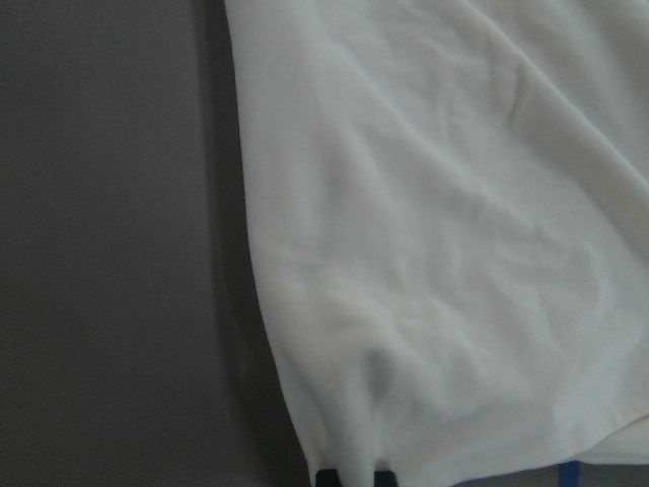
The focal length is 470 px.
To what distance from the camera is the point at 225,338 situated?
0.503 feet

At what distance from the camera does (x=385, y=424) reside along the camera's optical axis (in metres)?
0.148

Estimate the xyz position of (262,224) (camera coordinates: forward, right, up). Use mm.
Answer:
(154, -21, 7)

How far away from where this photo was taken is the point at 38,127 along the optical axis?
14.3 centimetres

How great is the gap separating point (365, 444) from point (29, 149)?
0.135 m

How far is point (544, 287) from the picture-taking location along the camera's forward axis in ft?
0.605

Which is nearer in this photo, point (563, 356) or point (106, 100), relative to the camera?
point (106, 100)

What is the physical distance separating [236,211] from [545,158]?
0.404ft

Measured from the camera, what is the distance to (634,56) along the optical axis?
0.684 feet

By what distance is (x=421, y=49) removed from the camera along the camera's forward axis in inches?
6.96

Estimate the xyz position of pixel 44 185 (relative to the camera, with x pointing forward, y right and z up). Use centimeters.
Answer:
(14.2, -8.5, 1.8)

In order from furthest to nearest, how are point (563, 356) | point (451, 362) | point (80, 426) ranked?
point (563, 356), point (451, 362), point (80, 426)

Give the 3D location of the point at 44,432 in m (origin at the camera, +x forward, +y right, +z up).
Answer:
(0.136, -0.081, -0.054)

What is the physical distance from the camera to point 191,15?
0.159m

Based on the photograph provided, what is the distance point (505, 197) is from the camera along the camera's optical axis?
0.183m

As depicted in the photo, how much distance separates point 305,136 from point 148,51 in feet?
0.190

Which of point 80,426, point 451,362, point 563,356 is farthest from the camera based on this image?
point 563,356

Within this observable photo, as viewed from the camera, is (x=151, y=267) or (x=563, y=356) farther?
(x=563, y=356)

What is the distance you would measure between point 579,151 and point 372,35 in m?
0.096

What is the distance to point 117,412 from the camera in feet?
0.465

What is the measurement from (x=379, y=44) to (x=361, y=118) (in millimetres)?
31

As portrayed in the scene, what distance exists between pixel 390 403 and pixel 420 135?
0.312ft

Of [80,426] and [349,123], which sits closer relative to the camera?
[80,426]
